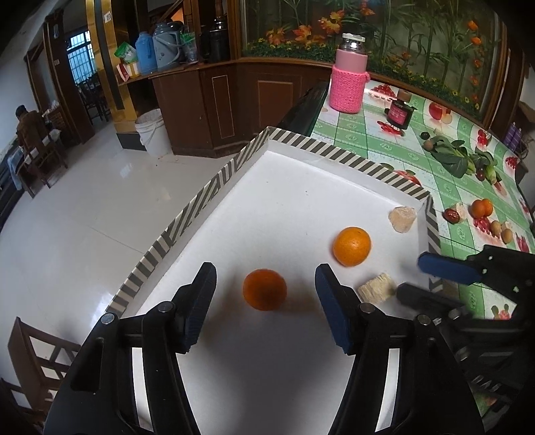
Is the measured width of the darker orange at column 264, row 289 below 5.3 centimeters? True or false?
true
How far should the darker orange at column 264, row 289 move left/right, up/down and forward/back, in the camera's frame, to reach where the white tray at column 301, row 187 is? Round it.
right: 4 centimeters; up: 8 centimeters; forward: 9 centimeters
